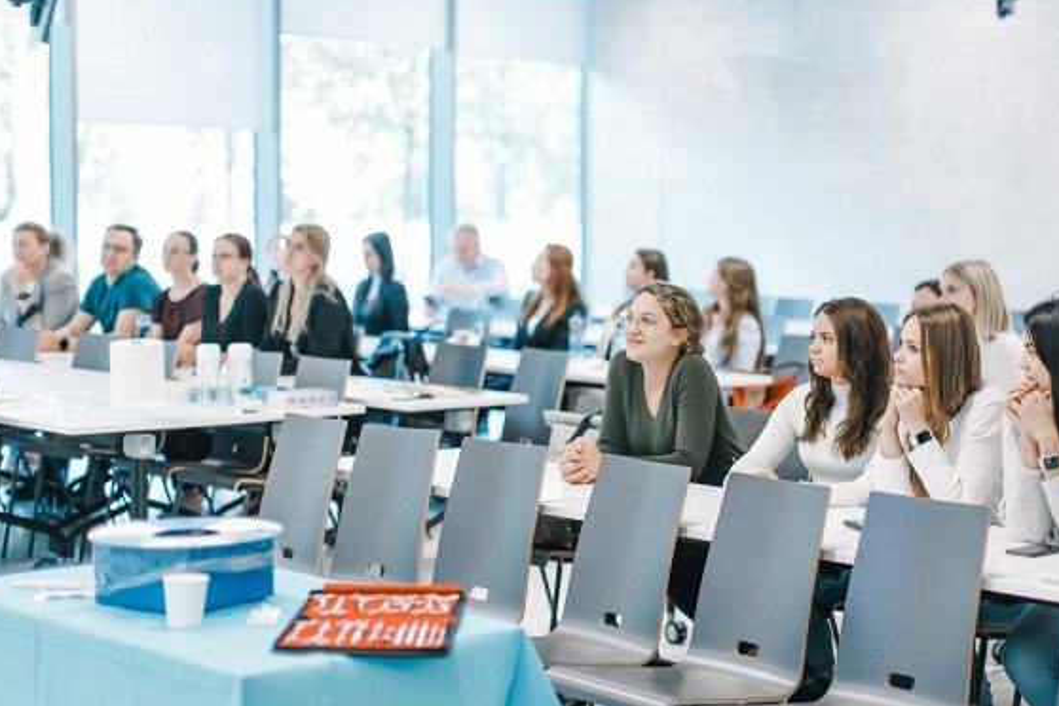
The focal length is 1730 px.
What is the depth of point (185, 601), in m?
3.262
